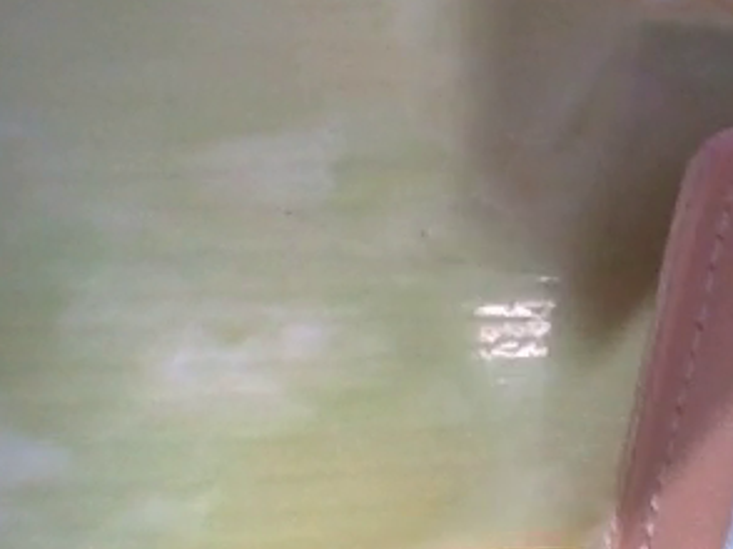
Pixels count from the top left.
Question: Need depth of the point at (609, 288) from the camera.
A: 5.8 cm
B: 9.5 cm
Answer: B

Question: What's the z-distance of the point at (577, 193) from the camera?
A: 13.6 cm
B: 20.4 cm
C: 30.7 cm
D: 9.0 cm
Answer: D

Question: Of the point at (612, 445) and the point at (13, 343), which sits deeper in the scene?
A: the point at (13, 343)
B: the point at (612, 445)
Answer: B

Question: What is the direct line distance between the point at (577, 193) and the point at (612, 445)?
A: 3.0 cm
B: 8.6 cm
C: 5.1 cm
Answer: A

